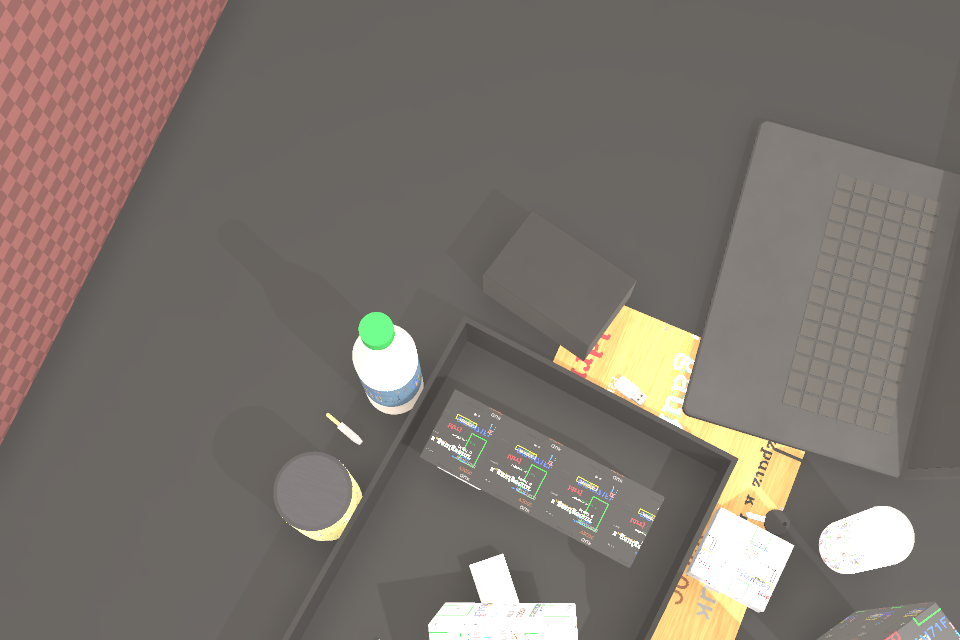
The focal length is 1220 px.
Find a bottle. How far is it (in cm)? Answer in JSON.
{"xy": [387, 364], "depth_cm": 110.4}
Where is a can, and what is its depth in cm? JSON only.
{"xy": [316, 495], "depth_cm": 113.4}
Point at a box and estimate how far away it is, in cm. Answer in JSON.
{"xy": [542, 478], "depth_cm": 114.2}
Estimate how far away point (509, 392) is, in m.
1.27
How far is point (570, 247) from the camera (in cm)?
124.5
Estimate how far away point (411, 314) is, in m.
1.29
